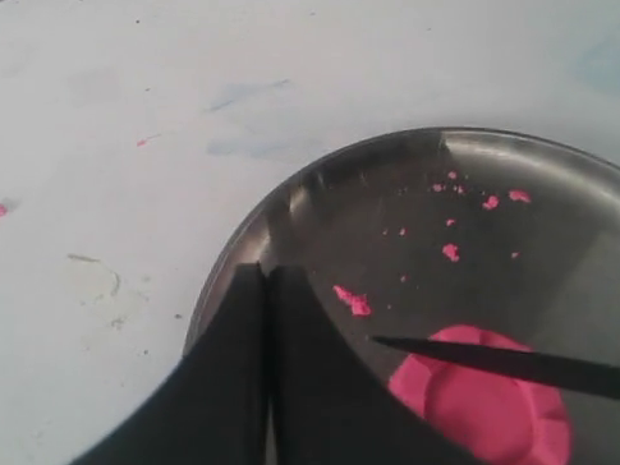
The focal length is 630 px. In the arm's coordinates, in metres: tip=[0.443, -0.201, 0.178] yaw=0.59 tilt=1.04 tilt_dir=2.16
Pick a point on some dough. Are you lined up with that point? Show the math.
Dough: pixel (490, 415)
Going straight down, the gripper lands: below the picture
Offset right in the picture: about 0.083 m
Offset up in the picture: about 0.018 m
Picture right, in the arm's axes = (cos(yaw), sin(yaw)) = (cos(0.59), sin(0.59)) = (0.831, 0.556)
Picture up, in the arm's axes = (-sin(yaw), cos(yaw)) = (-0.556, 0.831)
Move = offset right * picture right + offset up * picture up = 0.083 * (0.831, 0.556) + 0.018 * (-0.556, 0.831) = (0.059, 0.061) m
New position = tip + move = (0.443, -0.201) + (0.059, 0.061) = (0.502, -0.140) m
Length of the move = sqrt(0.059^2 + 0.061^2) = 0.085 m
Lined up (within 0.02 m)? 0.085 >= 0.02, so no
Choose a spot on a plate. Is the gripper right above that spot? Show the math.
Plate: pixel (566, 173)
Going straight down, the gripper lands: below the picture
Offset right in the picture: about 0.155 m
Offset up in the picture: about 0.139 m
Picture right, in the arm's axes = (cos(yaw), sin(yaw)) = (cos(0.59), sin(0.59)) = (0.831, 0.556)
Picture up, in the arm's axes = (-sin(yaw), cos(yaw)) = (-0.556, 0.831)
Move = offset right * picture right + offset up * picture up = 0.155 * (0.831, 0.556) + 0.139 * (-0.556, 0.831) = (0.052, 0.202) m
New position = tip + move = (0.443, -0.201) + (0.052, 0.202) = (0.495, 0.001) m
Length of the move = sqrt(0.052^2 + 0.202^2) = 0.209 m
Lined up (within 0.02 m)? 0.209 >= 0.02, so no
